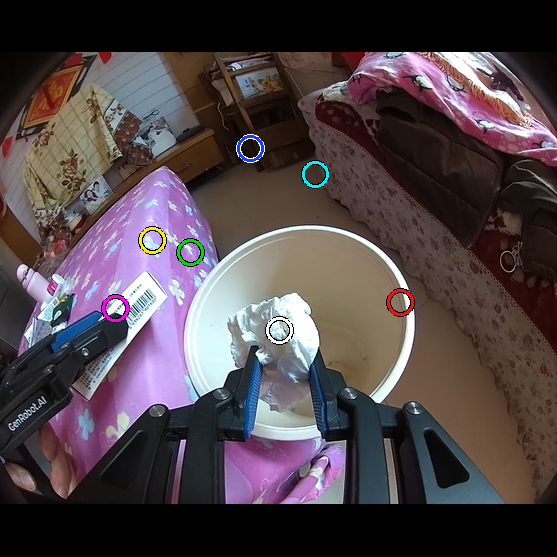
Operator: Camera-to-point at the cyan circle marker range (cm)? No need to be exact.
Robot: 103 centimeters
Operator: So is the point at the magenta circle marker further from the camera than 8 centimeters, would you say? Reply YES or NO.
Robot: YES
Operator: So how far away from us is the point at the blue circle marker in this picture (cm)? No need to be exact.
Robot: 110 centimeters
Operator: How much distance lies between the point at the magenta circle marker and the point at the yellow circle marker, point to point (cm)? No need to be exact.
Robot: 19 centimeters
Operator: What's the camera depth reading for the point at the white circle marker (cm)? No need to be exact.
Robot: 10 centimeters
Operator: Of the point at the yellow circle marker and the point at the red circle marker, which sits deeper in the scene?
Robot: The point at the yellow circle marker
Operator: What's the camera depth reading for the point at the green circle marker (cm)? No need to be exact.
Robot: 40 centimeters
